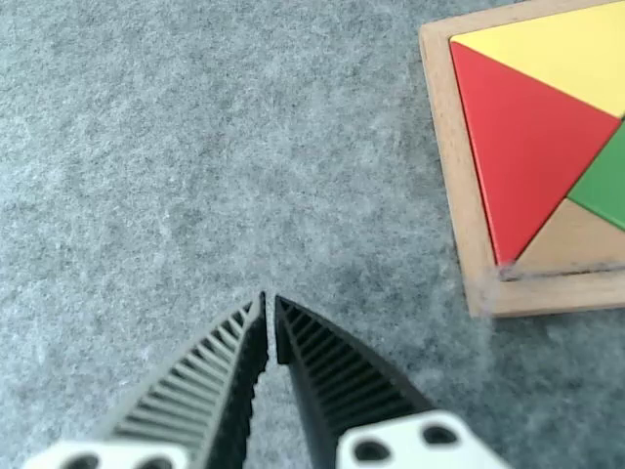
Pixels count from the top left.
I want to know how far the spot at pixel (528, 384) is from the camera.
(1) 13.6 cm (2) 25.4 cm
1
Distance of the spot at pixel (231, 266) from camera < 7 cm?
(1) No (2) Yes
1
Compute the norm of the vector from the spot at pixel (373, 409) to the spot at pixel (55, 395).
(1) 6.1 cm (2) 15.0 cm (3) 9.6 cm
2
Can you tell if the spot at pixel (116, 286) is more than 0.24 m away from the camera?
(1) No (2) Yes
1
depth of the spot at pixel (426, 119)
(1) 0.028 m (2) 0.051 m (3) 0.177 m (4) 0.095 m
3
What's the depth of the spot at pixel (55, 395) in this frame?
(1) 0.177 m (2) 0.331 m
1
